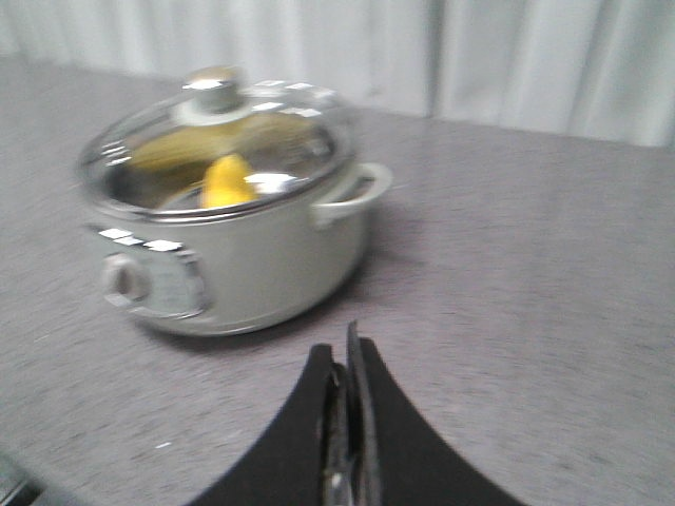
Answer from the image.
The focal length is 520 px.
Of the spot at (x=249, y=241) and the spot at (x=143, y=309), the spot at (x=249, y=241) is higher.
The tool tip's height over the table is 24.2 cm.
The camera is 33.8 cm above the table.
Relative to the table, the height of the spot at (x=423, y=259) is 0.0 cm.
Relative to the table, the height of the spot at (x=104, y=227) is 11.6 cm.
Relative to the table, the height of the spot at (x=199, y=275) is 9.2 cm.
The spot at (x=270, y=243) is 10.6 cm above the table.
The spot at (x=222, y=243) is 11.5 cm above the table.
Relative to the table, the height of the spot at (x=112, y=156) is 12.9 cm.
